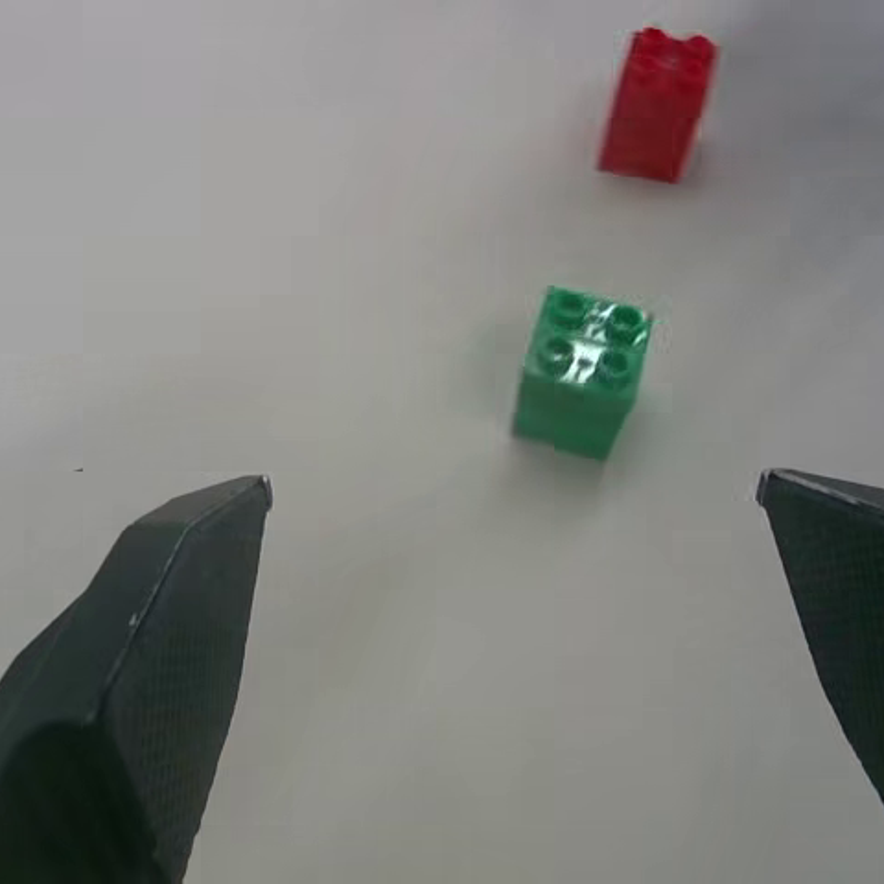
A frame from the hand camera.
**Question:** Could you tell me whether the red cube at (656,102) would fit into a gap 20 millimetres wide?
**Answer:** No.

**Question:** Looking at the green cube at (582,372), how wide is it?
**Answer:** 31 millimetres.

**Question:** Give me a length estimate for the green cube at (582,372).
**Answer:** 46 millimetres.

